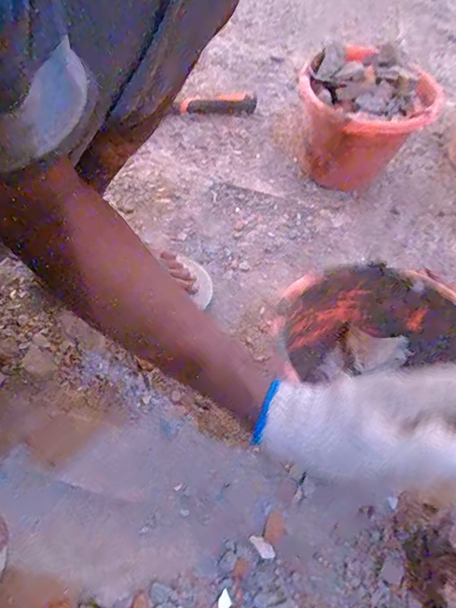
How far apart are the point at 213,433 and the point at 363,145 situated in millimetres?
553

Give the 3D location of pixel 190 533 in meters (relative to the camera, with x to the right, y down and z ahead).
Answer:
(-0.043, 0.265, 0.487)

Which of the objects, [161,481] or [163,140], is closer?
[161,481]

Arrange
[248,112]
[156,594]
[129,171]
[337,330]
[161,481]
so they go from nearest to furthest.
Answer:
[156,594]
[161,481]
[337,330]
[129,171]
[248,112]

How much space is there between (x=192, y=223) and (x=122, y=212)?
123mm

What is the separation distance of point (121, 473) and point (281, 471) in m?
0.195

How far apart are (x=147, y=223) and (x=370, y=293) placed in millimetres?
396

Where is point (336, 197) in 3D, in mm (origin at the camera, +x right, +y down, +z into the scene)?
(199, -195, 862)

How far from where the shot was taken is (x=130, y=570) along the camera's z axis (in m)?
0.453

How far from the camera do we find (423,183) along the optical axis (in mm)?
955

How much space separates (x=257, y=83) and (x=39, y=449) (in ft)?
2.998

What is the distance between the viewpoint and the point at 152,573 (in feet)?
1.495

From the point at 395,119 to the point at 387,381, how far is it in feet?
2.003

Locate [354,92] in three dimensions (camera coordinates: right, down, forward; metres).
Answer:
(0.212, -0.356, 0.806)

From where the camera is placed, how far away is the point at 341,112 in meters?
0.802

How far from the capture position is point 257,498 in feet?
1.697

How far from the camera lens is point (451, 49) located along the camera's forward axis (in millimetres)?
1316

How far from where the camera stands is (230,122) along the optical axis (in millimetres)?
957

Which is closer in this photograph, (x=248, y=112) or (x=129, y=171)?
(x=129, y=171)

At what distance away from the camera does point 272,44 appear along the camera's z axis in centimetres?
117.1

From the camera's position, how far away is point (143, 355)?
24.32 inches

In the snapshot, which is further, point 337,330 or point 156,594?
point 337,330

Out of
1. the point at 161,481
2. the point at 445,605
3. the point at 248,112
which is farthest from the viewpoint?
the point at 248,112
